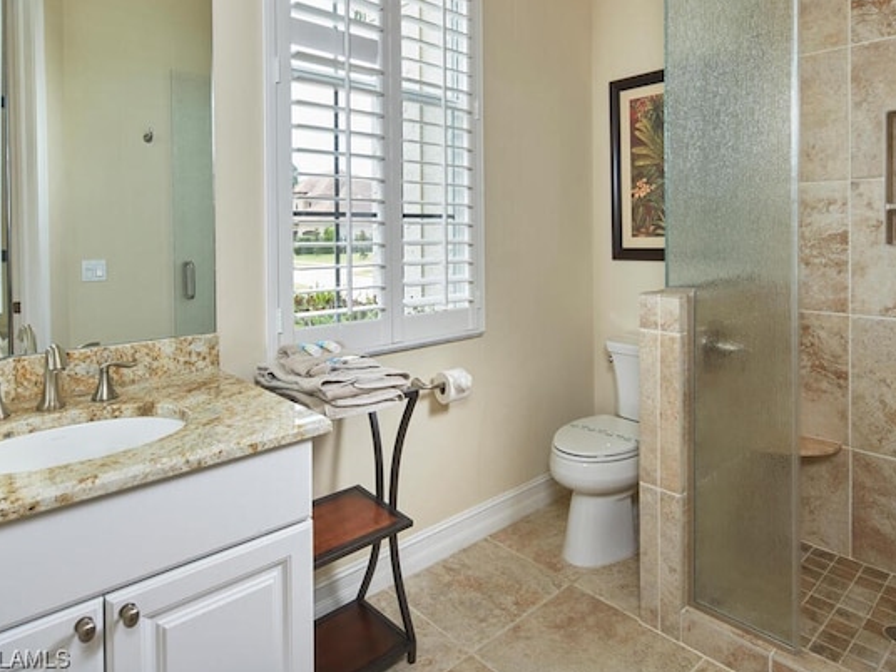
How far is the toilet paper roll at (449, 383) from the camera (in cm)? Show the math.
Edge pixels: (434, 393), (472, 376)
Real span ≈ 15.5 cm
Span in the image = sqrt((472 - 434)^2 + (393 - 376)^2) = 42 px
Focal length ≈ 580 px
Distance from the camera = focal length * real span / span in the image = 580 * 15.5 / 42 = 214.0 cm
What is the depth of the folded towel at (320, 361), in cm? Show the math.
Edge pixels: (277, 366), (372, 358)
Real span ≈ 26.4 cm
Span in the image = sqrt((372 - 277)^2 + (366 - 358)^2) = 95 px
Distance from the camera = focal length * real span / span in the image = 580 * 26.4 / 95 = 161.2 cm
